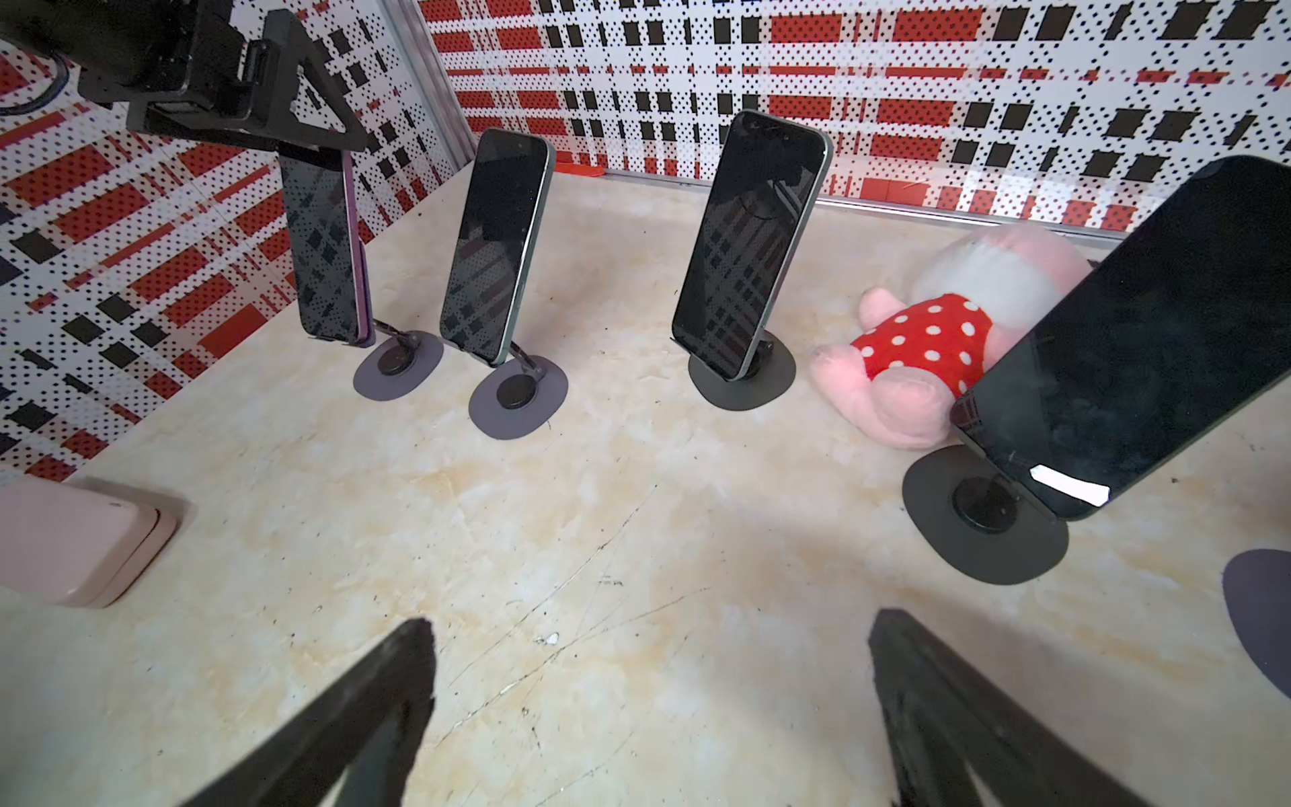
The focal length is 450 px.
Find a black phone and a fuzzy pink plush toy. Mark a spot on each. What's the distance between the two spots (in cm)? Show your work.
Black phone: pixel (1163, 343), depth ~ 19.0 cm
Fuzzy pink plush toy: pixel (894, 379), depth ~ 25.2 cm
Offset in the image plane ~ 8.2 cm
Depth offset = 25.2 - 19.0 = 6.2 cm
Total distance = sqrt(offset in the image plane**2 + depth offset**2) = sqrt(8.2**2 + 6.2**2) = 10.3 cm
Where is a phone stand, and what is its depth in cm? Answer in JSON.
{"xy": [984, 528], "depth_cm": 26.5}
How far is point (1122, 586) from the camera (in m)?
0.24
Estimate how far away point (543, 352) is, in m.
0.42
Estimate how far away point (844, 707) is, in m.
0.23
